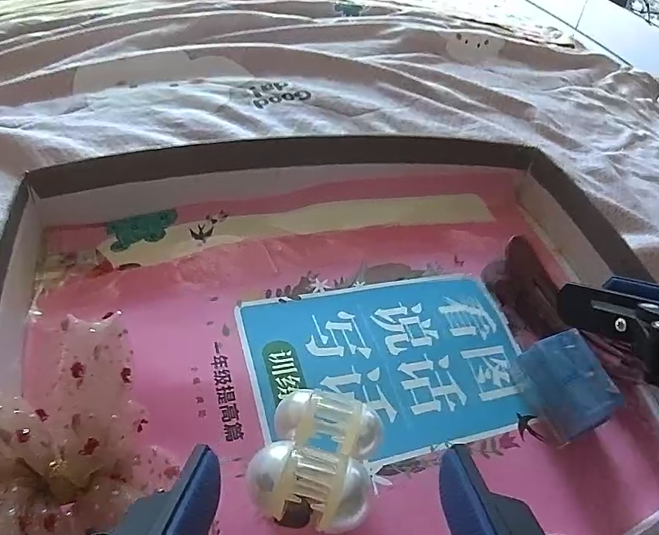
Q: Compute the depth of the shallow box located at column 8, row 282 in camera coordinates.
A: 16.5 cm
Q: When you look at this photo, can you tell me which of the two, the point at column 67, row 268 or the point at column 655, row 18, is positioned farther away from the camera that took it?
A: the point at column 655, row 18
